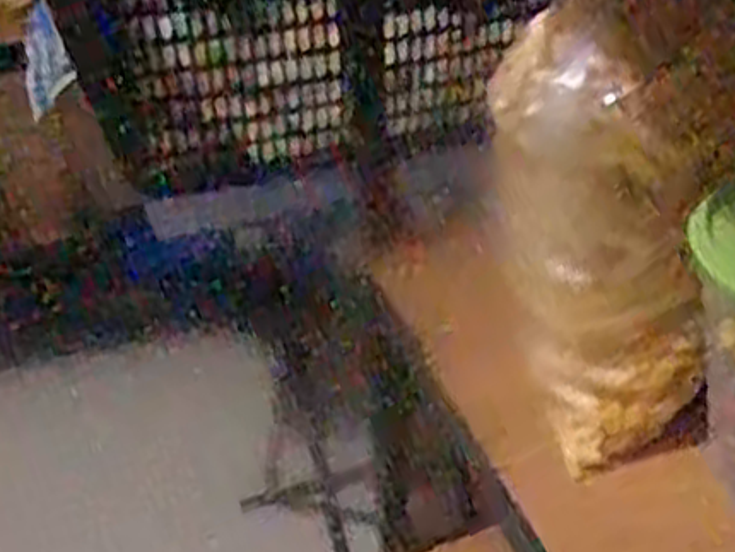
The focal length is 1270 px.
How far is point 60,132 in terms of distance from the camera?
1.833 feet

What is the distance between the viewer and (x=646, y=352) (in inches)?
33.26

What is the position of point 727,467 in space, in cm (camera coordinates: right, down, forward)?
(23.1, 12.2, 79.7)

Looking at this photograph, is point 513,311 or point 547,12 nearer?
point 547,12

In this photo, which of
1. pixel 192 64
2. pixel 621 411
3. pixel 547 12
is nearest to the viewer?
pixel 192 64

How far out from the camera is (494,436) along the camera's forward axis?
903 millimetres

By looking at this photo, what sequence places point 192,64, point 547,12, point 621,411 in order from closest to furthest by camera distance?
point 192,64, point 547,12, point 621,411

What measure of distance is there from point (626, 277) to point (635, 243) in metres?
0.02

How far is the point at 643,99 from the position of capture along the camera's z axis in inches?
30.11

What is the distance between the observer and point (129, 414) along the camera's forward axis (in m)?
0.88

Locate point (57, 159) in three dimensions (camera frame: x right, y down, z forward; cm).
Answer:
(-13.9, -5.2, 58.4)

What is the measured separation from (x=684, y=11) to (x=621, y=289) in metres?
0.19

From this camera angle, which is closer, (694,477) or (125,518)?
(694,477)

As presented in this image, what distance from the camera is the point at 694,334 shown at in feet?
2.75

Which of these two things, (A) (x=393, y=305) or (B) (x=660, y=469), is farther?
(A) (x=393, y=305)

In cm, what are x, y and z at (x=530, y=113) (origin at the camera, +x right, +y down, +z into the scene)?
(10.4, -10.3, 81.0)

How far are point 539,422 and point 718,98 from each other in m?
0.25

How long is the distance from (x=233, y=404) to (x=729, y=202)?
372 mm

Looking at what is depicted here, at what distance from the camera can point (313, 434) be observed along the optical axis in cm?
93.5

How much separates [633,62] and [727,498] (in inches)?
11.14

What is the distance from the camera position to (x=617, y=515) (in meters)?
0.83

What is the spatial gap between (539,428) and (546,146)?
0.643 feet

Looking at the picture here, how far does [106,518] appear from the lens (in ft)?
3.01
